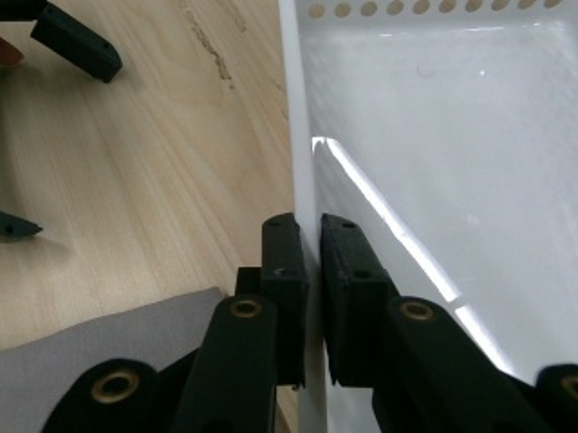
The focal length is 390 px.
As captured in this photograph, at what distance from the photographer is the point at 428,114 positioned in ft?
0.67

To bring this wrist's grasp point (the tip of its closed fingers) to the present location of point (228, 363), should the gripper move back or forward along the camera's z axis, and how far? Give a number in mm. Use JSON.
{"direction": "back", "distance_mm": 57}

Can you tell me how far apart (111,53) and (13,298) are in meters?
0.13

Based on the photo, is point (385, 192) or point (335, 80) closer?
point (385, 192)

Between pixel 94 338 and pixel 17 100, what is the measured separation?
150mm

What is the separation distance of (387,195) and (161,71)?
141 mm

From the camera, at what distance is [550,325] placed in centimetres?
16.2

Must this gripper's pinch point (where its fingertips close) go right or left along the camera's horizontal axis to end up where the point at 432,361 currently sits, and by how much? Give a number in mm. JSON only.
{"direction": "right", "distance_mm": 18}

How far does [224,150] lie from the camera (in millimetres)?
196

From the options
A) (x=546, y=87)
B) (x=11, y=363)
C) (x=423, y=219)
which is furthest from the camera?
(x=546, y=87)

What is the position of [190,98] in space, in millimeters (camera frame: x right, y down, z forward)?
(-53, -64, 209)

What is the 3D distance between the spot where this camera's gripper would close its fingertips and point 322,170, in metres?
0.09

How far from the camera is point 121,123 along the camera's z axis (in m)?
0.20

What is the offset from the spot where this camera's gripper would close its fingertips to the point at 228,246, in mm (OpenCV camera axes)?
(-30, 7, 63)

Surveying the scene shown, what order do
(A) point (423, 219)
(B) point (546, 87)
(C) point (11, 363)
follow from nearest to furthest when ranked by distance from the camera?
1. (C) point (11, 363)
2. (A) point (423, 219)
3. (B) point (546, 87)

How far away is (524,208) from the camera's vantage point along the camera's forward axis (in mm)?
184

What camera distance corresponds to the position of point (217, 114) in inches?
8.07

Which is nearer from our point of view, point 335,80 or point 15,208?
point 15,208

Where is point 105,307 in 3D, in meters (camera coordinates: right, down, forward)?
(-0.079, 0.039, 0.164)

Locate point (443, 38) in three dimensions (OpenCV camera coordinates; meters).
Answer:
(0.087, -0.101, 0.225)

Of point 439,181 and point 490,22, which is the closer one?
point 439,181

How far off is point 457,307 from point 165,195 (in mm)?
139

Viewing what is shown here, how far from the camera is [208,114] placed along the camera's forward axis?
20.5cm

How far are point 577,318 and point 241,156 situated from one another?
0.16m

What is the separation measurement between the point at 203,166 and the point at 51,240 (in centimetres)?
7.8

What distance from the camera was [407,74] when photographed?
0.705 feet

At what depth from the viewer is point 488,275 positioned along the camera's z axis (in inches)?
6.73
